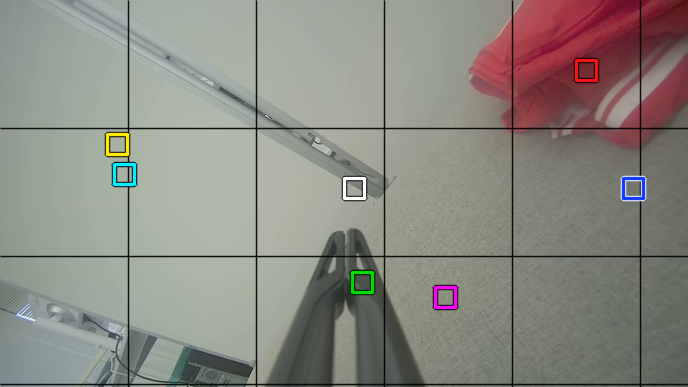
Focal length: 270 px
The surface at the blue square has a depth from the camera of 13.9cm.
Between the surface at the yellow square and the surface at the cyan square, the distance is 8.4cm.
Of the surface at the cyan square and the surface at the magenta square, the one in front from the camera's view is the surface at the magenta square.
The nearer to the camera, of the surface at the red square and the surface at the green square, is the surface at the green square.
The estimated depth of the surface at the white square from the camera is 77.2cm.
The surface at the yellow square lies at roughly 67.9cm from the camera.
